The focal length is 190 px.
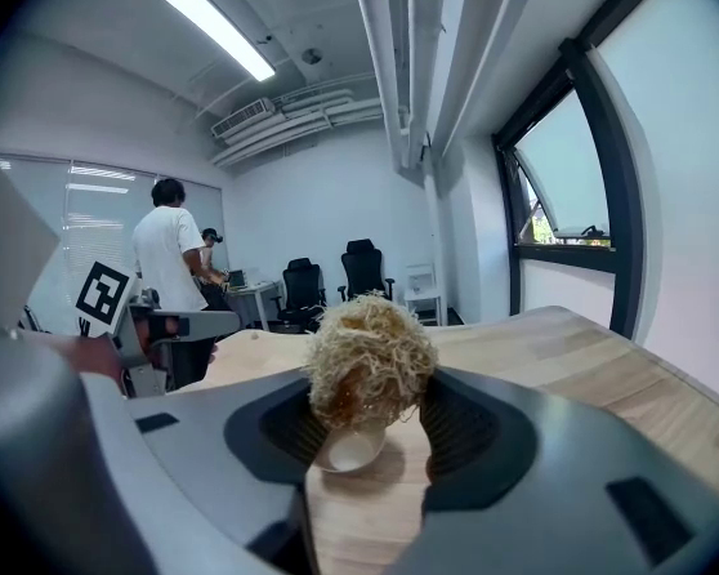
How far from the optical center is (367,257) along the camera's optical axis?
8.135ft

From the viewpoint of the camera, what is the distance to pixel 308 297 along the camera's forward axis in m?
2.579

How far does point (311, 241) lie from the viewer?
105.19 inches

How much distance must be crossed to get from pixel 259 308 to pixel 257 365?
84.52 inches

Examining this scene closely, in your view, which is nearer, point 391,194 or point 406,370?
point 406,370

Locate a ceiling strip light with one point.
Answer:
(217, 26)

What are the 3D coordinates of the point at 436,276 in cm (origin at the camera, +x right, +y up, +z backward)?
(90.9, 12.3, -219.5)

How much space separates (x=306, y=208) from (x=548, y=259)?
2.754 meters

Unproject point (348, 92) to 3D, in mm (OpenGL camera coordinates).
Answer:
(-194, 2348, -1709)

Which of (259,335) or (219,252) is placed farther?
(219,252)

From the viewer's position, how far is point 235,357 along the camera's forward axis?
0.622 m

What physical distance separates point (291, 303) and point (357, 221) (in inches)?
55.58

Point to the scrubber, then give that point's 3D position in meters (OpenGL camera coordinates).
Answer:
[367, 355], at (0.003, -0.028, -0.080)

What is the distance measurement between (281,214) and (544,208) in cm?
306.8

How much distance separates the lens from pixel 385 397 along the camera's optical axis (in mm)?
80

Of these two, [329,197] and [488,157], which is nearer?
[488,157]

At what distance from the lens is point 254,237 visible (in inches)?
111.26

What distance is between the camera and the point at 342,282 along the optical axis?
268.7cm

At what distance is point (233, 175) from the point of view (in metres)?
2.738
